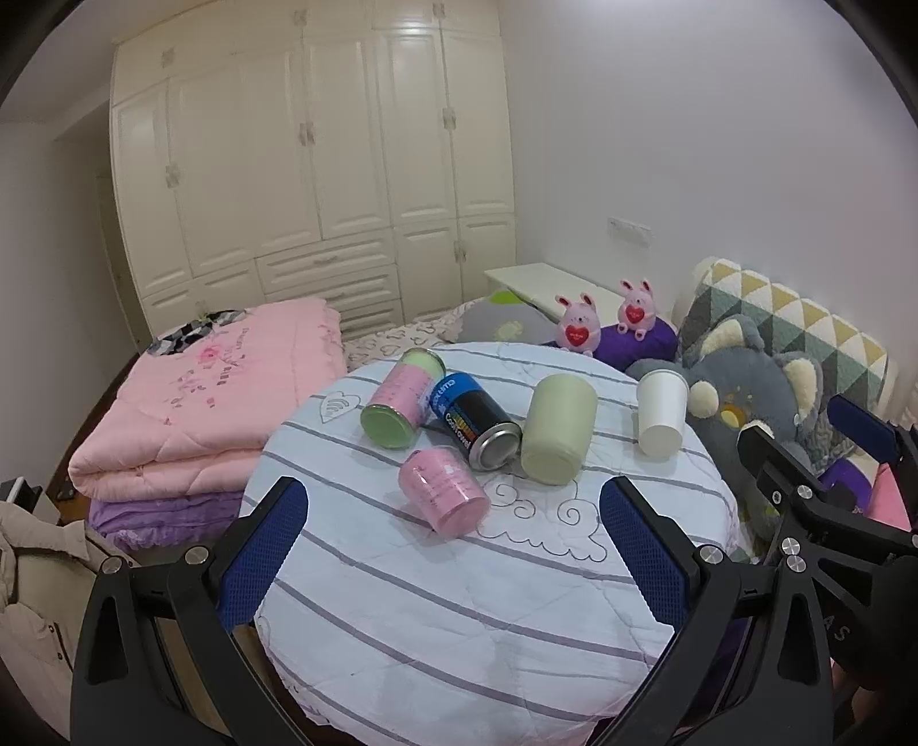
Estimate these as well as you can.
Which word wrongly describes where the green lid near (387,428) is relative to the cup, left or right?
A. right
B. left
A
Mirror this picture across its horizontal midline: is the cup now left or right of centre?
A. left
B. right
B
